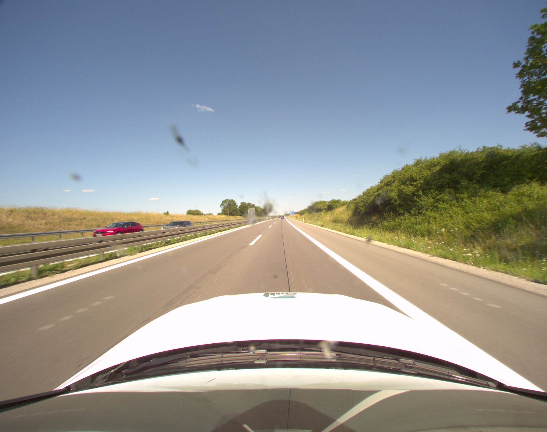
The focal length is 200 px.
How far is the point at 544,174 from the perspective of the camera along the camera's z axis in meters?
9.78

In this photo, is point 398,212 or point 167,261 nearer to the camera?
point 167,261

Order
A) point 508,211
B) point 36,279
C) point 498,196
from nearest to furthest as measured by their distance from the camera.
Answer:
point 36,279, point 508,211, point 498,196

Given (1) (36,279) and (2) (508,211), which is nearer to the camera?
(1) (36,279)

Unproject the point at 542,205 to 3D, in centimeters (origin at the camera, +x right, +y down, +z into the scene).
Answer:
(1032, -35, 797)

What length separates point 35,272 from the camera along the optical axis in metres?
5.35

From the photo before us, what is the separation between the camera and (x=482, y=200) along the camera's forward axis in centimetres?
1024

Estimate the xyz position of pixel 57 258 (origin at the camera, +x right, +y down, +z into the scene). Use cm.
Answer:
(-607, 118, 565)

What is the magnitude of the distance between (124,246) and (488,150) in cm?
2288

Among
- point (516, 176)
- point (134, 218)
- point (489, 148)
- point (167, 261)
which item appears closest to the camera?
point (167, 261)

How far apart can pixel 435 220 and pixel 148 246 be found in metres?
15.6

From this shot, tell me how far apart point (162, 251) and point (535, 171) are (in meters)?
18.7

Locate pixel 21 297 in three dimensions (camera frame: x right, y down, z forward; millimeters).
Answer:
(-5038, 1599, 4033)

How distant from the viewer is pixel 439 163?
15.1 m

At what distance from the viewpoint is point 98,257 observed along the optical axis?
787 centimetres

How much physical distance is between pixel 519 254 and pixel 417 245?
10.3ft

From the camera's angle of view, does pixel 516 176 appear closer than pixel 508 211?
No

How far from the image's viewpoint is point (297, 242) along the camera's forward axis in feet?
39.1

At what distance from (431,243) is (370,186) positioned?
48.6ft

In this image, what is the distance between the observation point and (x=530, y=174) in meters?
10.1

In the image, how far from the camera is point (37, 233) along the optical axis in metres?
16.6

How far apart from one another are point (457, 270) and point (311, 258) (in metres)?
4.05

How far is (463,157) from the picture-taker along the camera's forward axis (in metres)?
13.8
